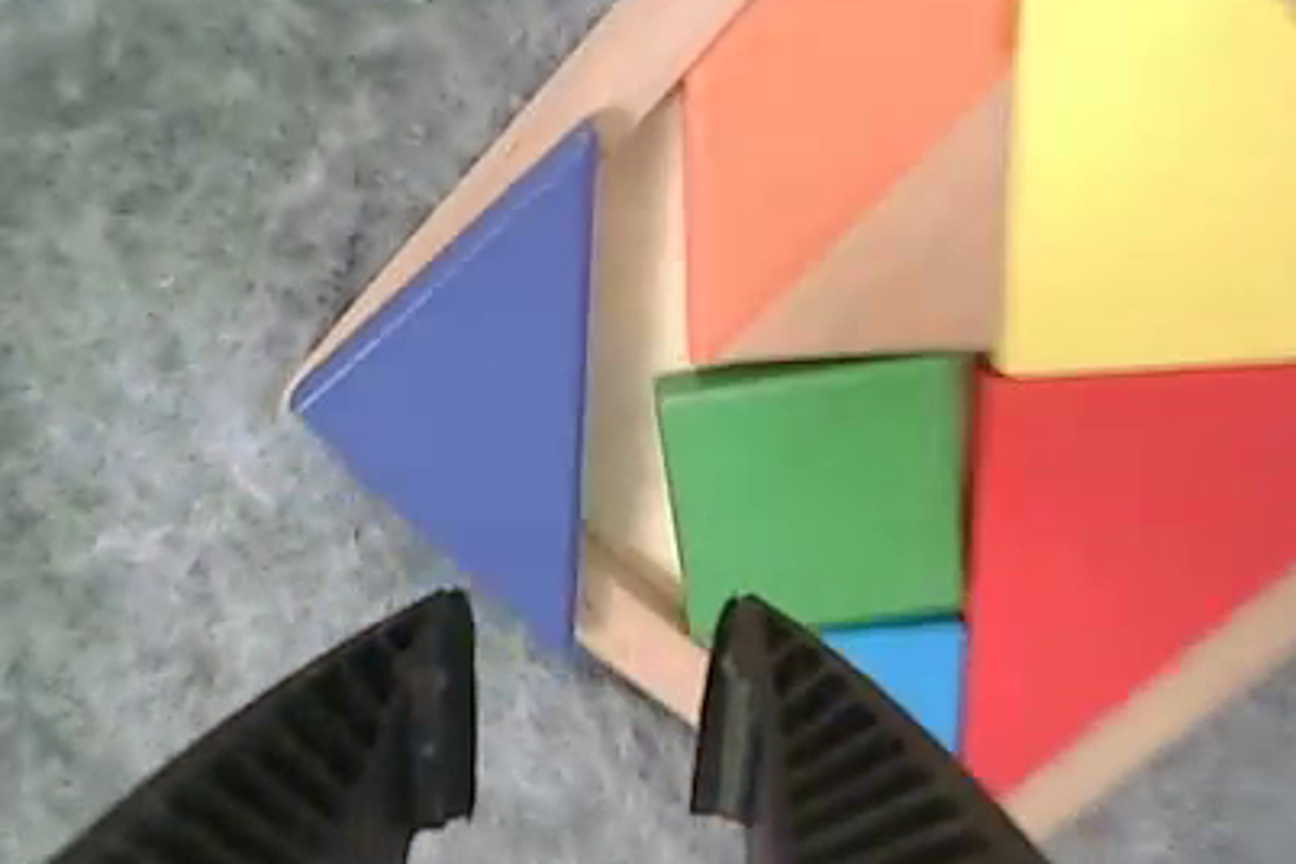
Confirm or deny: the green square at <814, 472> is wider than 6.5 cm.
no
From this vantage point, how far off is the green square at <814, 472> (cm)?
18.2 cm
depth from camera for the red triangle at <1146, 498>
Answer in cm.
18.2 cm
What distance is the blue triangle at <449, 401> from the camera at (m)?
0.180 m
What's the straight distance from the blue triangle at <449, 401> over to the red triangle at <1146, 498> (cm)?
8.7 cm
